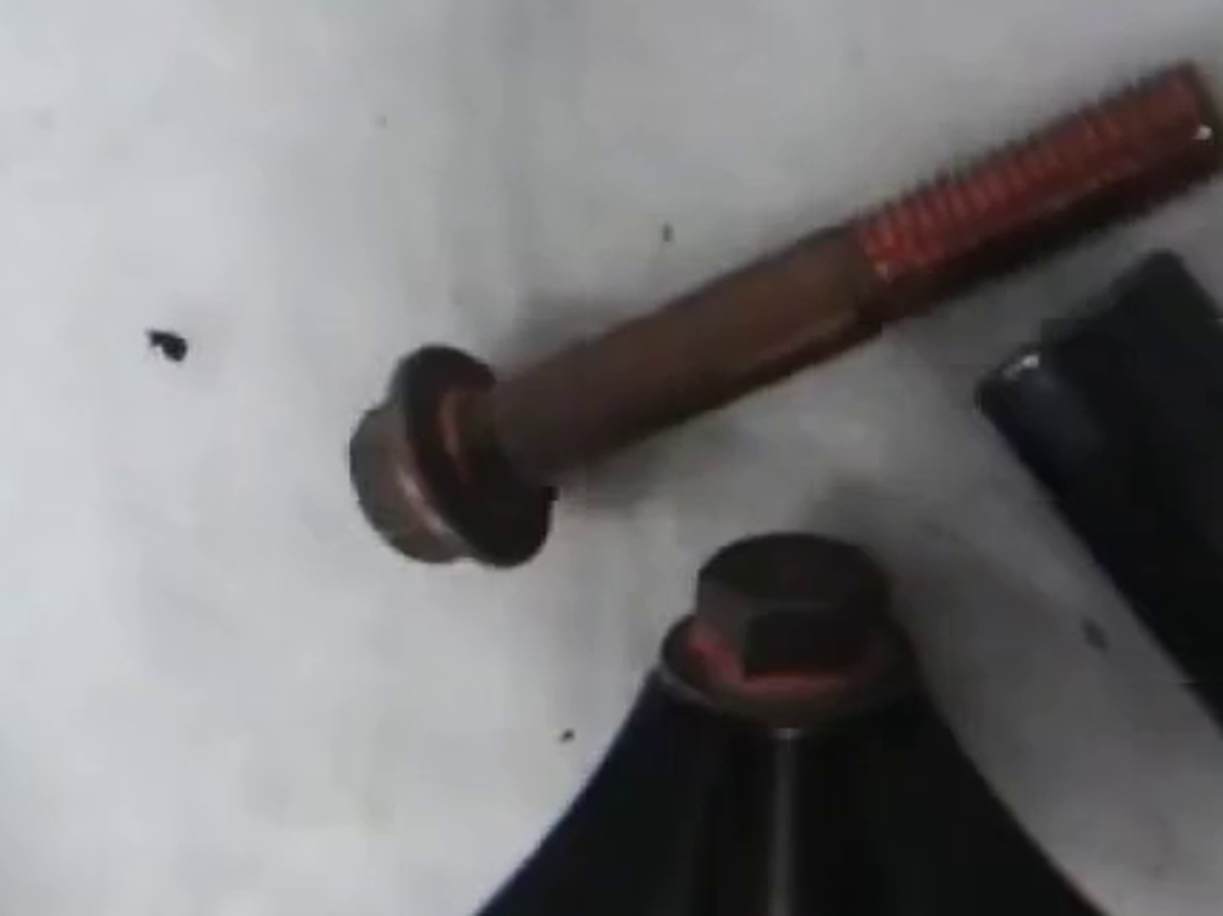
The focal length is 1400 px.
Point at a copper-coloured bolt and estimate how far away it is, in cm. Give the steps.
Location: (462, 456)
Opposite edges: (362, 496), (1202, 184)
Apparent size = √((1202 − 362)² + (496 − 184)²) = 896 px
Real size ≈ 6.9 cm
Distance = focal length × real size / apparent size = 1400 × 6.9 / 896 = 10.8 cm
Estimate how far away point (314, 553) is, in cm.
13.6
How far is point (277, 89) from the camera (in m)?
0.13
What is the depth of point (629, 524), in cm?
12.5
